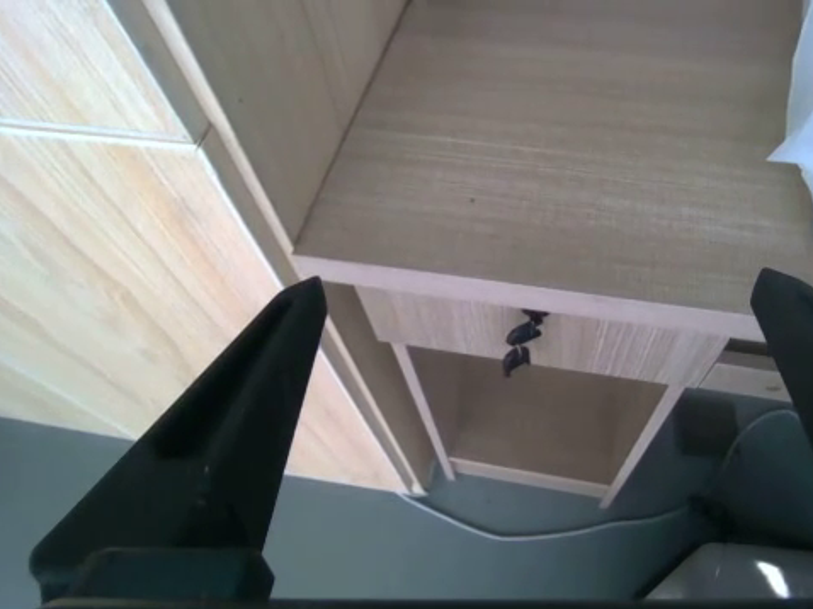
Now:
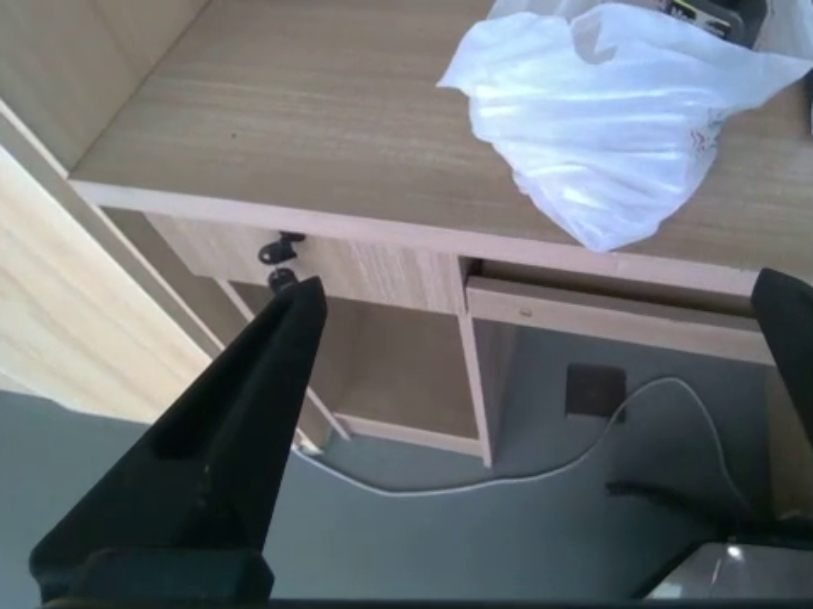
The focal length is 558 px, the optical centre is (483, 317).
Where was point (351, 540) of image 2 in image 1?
[466, 590]
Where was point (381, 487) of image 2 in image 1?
[493, 532]
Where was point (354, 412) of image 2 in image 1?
[467, 456]
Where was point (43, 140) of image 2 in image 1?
[278, 214]
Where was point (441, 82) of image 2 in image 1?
[772, 156]
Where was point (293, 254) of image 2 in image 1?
[538, 333]
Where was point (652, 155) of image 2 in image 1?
out of view
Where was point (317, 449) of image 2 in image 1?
[422, 492]
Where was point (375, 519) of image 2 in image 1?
[489, 567]
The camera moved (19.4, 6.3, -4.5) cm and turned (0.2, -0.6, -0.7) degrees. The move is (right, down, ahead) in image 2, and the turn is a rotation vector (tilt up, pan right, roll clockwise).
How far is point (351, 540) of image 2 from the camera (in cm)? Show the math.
Same point in image 1: (466, 590)
Lens distortion: small
With the camera's turn undone = (466, 590) rotated by (-0.2, 0.6, 0.7) degrees = (468, 592)
Shift in x = 468 - 351 = 117 px
Pixels from centre = 468 - 483 = -15 px
Depth = (focal length * move right - pixels from centre * move ahead) / shift = (558 * 19.4 - (-15) * (-4.5)) / 117 = (10825.2 - 67.5) / 117 = 10757.7 / 117 = 91.9 cm
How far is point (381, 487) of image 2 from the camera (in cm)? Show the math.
Same point in image 1: (493, 532)
Lens distortion: small
With the camera's turn undone = (493, 532) rotated by (-0.2, 0.6, 0.7) degrees = (496, 534)
Shift in x = 496 - 381 = 115 px
Pixels from centre = 496 - 483 = 13 px
Depth = (focal length * move right - pixels from centre * move ahead) / shift = (558 * 19.4 - 13 * (-4.5)) / 115 = (10825.2 - (-58.5)) / 115 = 10883.7 / 115 = 94.6 cm
